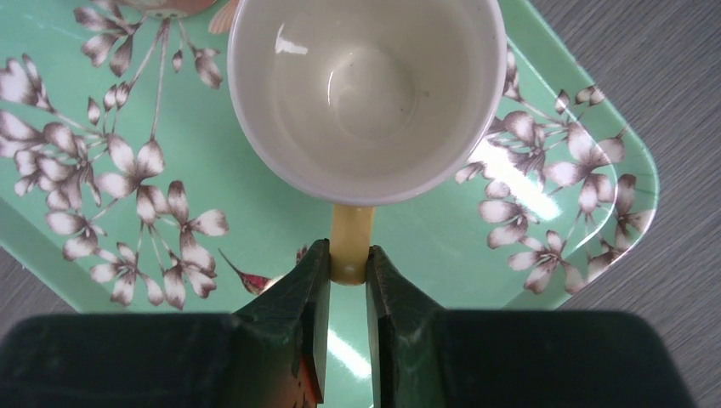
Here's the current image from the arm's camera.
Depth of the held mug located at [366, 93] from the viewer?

0.133 metres

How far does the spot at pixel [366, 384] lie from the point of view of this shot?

0.247 metres

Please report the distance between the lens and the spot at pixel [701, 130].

0.204 metres

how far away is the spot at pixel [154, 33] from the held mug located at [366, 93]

0.147 metres

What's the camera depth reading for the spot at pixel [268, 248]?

0.229 metres

